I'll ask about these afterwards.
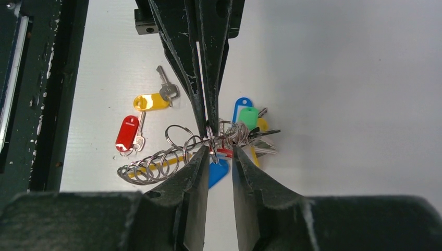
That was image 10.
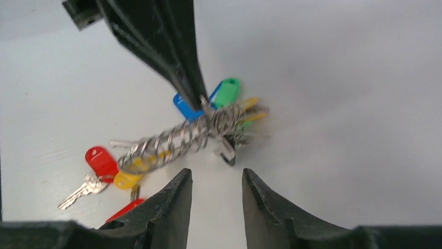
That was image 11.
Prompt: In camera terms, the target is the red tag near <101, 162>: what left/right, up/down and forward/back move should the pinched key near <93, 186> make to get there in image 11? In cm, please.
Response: right by 0.6, up by 2.4, forward by 0.8

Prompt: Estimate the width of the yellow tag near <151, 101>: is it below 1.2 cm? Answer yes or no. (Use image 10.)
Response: no

